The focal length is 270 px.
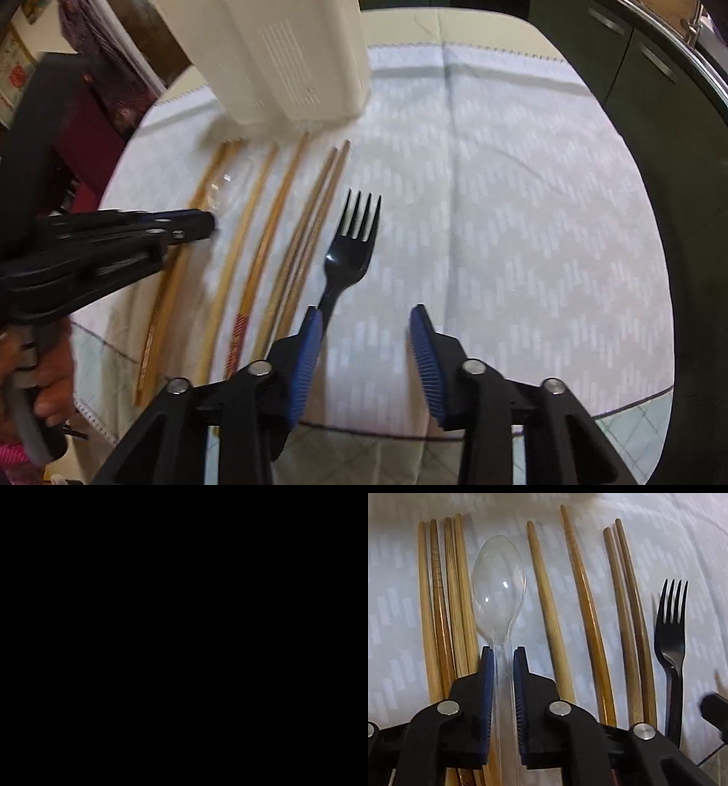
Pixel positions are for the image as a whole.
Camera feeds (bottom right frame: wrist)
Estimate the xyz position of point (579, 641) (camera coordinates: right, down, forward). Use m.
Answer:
(0.017, 0.001, 0.151)

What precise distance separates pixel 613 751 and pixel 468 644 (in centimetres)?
8.8

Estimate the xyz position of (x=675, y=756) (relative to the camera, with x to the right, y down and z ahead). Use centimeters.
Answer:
(3.6, 3.4, 6.5)

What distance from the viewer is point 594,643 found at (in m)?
0.15

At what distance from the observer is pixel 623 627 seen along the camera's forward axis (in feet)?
0.52

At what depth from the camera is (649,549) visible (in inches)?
6.90

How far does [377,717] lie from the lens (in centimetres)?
11.7

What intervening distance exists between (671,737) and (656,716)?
0.02m

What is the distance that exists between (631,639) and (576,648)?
36 mm

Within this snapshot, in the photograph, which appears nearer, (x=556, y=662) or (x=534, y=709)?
(x=534, y=709)

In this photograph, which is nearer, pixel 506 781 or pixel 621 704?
pixel 506 781

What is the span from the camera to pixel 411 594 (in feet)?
0.43

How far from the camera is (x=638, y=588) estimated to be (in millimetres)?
167

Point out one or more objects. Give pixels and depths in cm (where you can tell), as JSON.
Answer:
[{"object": "clear plastic spoon", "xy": [499, 582]}, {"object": "black fork", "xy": [674, 627], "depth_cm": 16.8}]

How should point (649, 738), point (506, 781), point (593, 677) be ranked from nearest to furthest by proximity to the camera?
point (649, 738) → point (506, 781) → point (593, 677)

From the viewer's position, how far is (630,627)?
0.527 feet

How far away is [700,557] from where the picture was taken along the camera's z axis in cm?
18.9

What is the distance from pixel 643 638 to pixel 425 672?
0.12 metres
